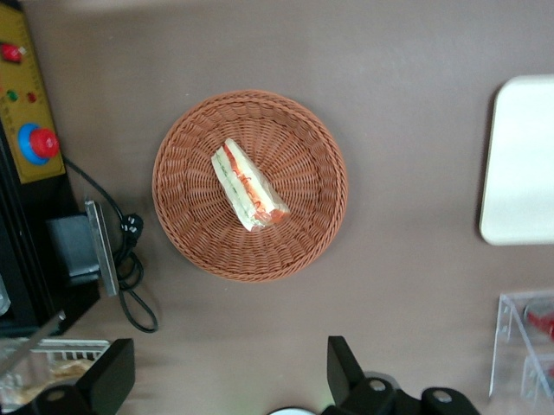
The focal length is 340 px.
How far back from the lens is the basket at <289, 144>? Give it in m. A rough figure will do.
It's about 0.53 metres away.
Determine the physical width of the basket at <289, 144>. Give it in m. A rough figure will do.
Probably around 0.29 metres.
